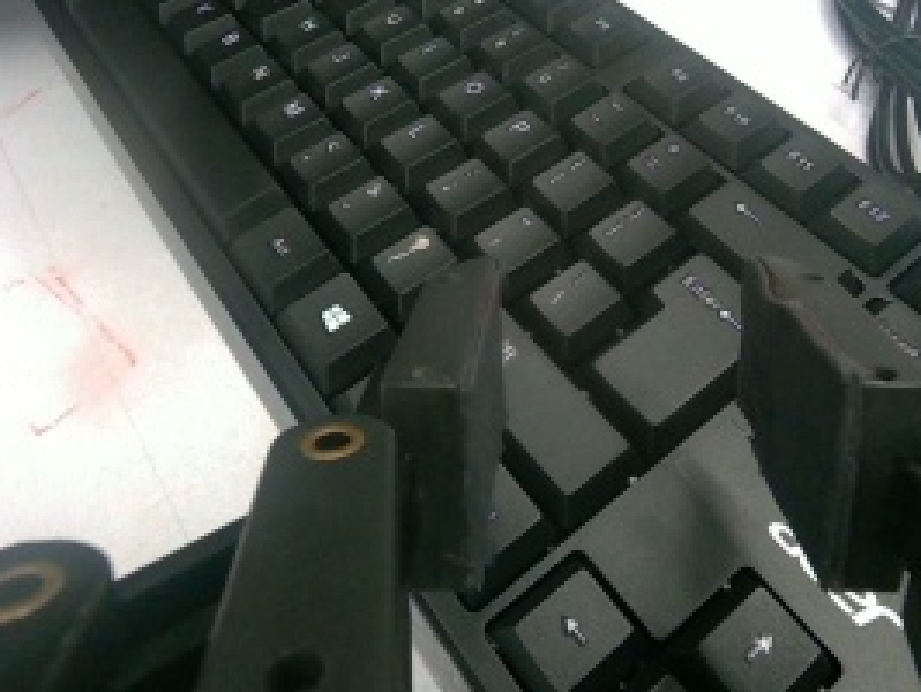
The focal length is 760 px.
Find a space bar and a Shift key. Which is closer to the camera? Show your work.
Space bar: at (230, 181), depth ~ 17.1 cm
Shift key: at (666, 371), depth ~ 13.5 cm
Depths: 13.5 < 17.1
Closer to the camera: Shift key
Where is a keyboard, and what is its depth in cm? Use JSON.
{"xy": [396, 108], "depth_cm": 18.1}
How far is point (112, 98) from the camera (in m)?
0.20
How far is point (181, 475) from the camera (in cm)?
14.9
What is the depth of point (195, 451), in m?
0.15
